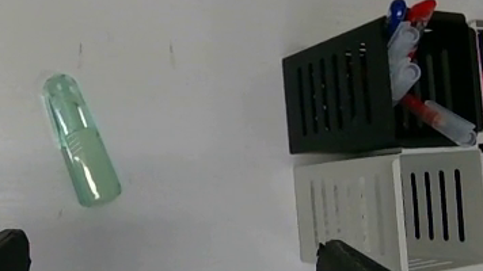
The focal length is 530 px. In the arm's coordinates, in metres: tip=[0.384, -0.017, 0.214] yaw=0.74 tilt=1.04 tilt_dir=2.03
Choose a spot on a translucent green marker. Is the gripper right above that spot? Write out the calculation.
Translucent green marker: at (90, 168)
Where the gripper would land: (45, 241)
Offset right in the picture ≈ 0.024 m
Offset up in the picture ≈ 0.046 m
Picture right, in the arm's axes = (cos(yaw), sin(yaw)) = (cos(0.74), sin(0.74)) = (0.738, 0.674)
Picture up, in the arm's axes = (-sin(yaw), cos(yaw)) = (-0.674, 0.738)
Move = offset right · picture right + offset up · picture up = 0.024 · (0.738, 0.674) + 0.046 · (-0.674, 0.738) = (-0.013, 0.050) m
New position = tip + move = (0.384, -0.017) + (-0.013, 0.050) = (0.371, 0.033) m
Length of the move = √((-0.013)² + 0.050²) = 0.052 m
Lined up (within 0.02 m)? 0.052 ≥ 0.02, so no
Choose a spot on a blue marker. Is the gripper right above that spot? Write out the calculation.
Blue marker: at (398, 10)
Where the gripper would land: (45, 241)
Offset right in the picture ≈ 0.171 m
Offset up in the picture ≈ 0.132 m
Picture right, in the arm's axes = (cos(yaw), sin(yaw)) = (cos(0.74), sin(0.74)) = (0.738, 0.674)
Picture up, in the arm's axes = (-sin(yaw), cos(yaw)) = (-0.674, 0.738)
Move = offset right · picture right + offset up · picture up = 0.171 · (0.738, 0.674) + 0.132 · (-0.674, 0.738) = (0.037, 0.213) m
New position = tip + move = (0.384, -0.017) + (0.037, 0.213) = (0.421, 0.196) m
Length of the move = √(0.037² + 0.213²) = 0.216 m
Lined up (within 0.02 m)? 0.216 ≥ 0.02, so no
